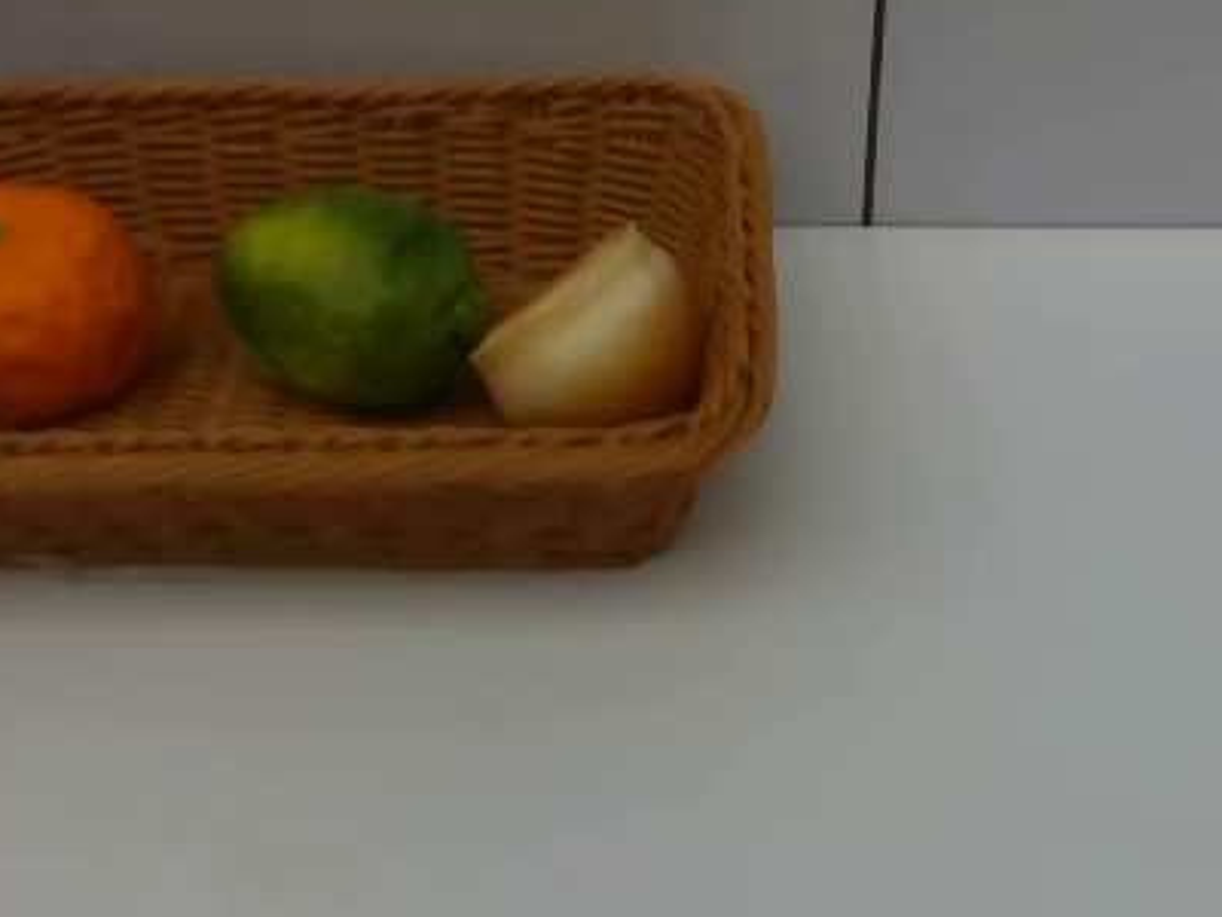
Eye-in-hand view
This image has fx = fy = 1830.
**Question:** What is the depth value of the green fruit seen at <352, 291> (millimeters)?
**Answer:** ~534 millimeters.

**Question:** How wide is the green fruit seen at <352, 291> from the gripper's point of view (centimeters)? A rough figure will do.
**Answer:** ~8 centimeters.

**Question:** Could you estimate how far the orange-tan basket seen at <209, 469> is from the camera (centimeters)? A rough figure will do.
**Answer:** ~48 centimeters.

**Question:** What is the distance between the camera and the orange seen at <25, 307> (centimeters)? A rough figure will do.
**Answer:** ~53 centimeters.

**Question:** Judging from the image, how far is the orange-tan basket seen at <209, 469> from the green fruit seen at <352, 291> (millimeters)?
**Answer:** ~82 millimeters.

